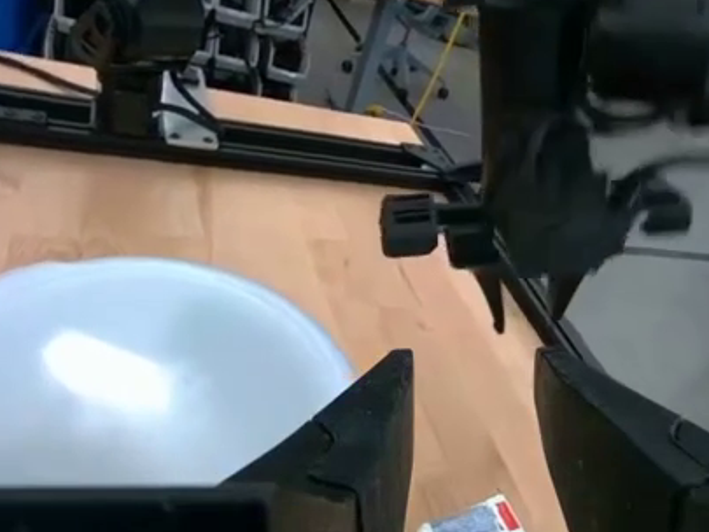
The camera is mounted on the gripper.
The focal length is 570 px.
* **the spot at (179, 377) depth:** 137mm
* **depth to the spot at (487, 457):** 411mm
* **d(the spot at (487, 457), the spot at (179, 377)):** 329mm
